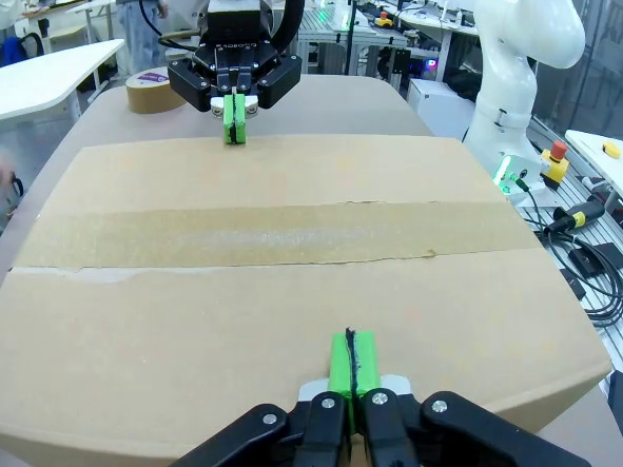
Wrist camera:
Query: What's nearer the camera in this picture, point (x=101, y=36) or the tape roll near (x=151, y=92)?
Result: The tape roll near (x=151, y=92).
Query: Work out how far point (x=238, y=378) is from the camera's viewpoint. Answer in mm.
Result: 140 mm.
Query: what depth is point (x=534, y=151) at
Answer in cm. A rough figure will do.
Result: 69 cm.
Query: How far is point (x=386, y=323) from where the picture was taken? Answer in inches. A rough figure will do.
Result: 6 in.
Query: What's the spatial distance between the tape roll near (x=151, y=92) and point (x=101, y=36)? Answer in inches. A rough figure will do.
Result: 125 in.
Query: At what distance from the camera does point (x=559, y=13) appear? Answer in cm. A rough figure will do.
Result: 44 cm.
